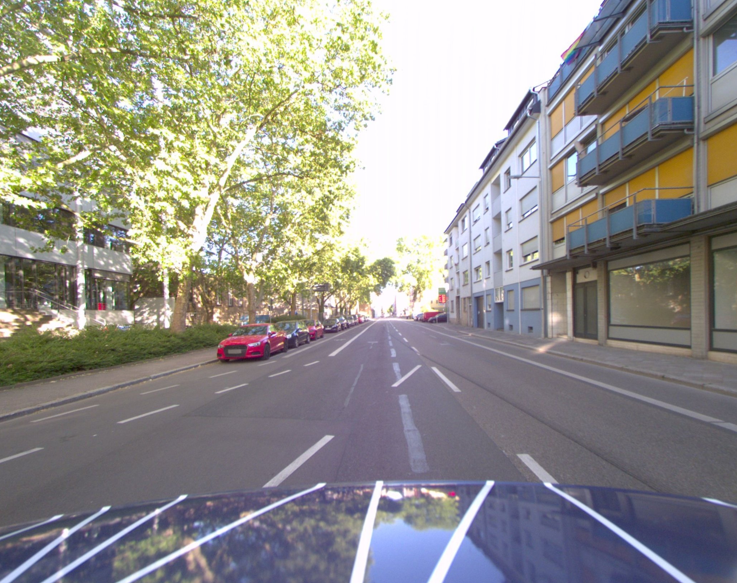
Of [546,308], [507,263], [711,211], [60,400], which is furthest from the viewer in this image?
[507,263]

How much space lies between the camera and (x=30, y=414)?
6.36m

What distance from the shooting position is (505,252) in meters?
23.4

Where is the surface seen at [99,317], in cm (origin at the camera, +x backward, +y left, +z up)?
(-2532, 2015, -206)

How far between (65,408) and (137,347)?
228 inches

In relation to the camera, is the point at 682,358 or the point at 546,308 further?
the point at 546,308

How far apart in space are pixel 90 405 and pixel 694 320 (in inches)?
608

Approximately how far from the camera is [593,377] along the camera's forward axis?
8.10 metres

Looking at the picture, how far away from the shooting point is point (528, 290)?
19.7m

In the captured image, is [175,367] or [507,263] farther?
[507,263]

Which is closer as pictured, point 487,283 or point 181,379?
point 181,379

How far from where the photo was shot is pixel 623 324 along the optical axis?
12.3 meters

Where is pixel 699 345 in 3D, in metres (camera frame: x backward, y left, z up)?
(-8.57, -9.13, -1.49)

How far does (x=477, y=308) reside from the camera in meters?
31.6

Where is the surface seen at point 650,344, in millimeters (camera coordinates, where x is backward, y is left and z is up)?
(-10331, -9339, -1774)

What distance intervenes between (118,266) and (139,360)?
2033cm

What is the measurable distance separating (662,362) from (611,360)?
4.04 feet

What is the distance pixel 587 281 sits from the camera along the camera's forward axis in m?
13.9

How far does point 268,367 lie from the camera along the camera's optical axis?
1133 centimetres

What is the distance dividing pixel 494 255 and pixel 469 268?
732 centimetres

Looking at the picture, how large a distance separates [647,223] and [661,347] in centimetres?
408

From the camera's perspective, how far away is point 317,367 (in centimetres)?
1094

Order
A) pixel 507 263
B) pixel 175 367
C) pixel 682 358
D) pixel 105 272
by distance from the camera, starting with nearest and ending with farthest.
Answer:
pixel 682 358, pixel 175 367, pixel 507 263, pixel 105 272
